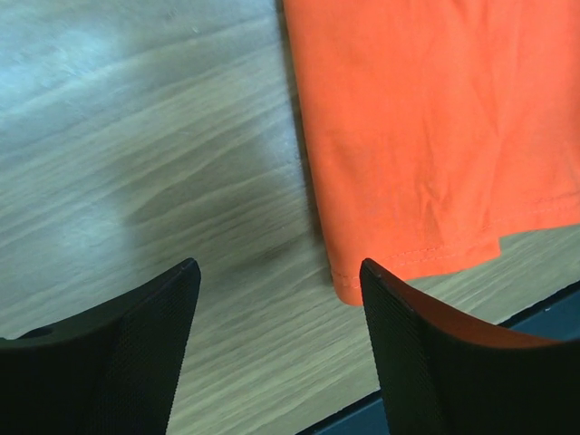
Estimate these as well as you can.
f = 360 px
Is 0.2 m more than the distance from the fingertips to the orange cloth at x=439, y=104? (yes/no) yes
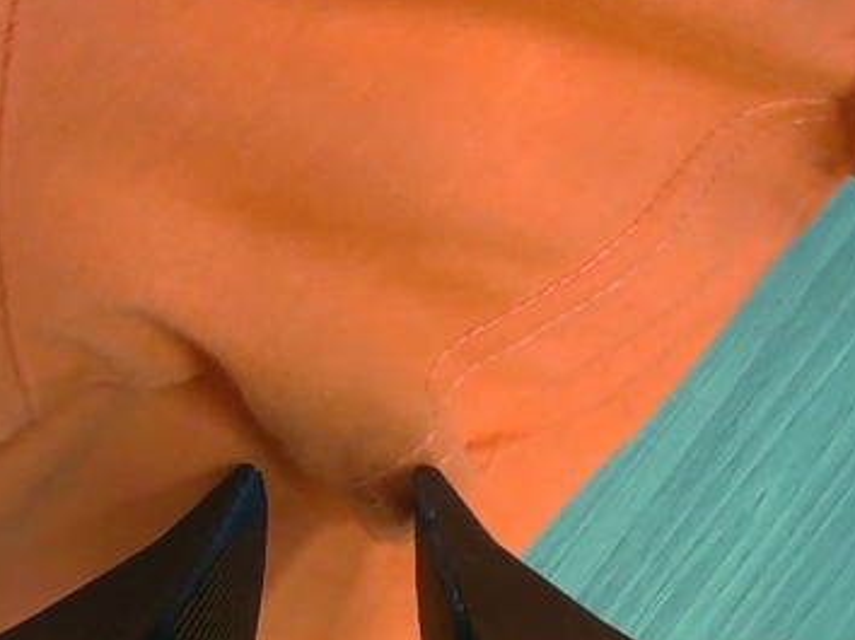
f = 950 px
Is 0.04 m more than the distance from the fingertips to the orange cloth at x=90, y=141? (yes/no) no
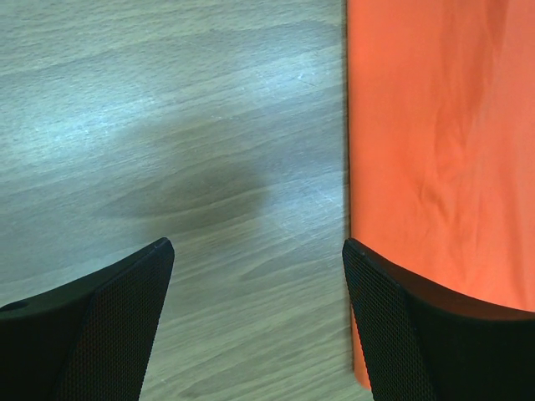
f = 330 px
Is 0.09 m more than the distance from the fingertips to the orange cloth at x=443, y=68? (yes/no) no
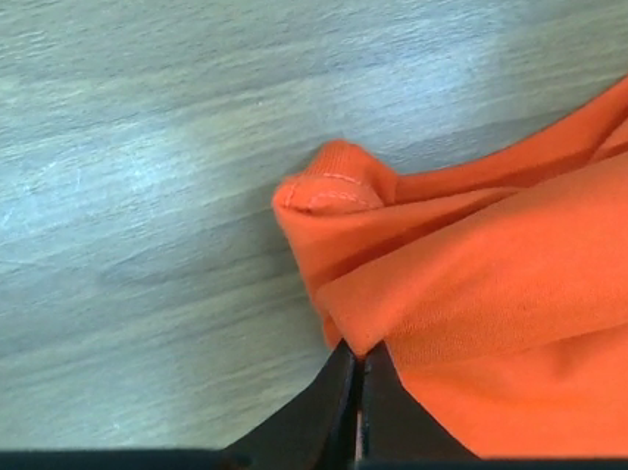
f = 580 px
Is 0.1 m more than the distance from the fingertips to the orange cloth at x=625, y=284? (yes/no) yes
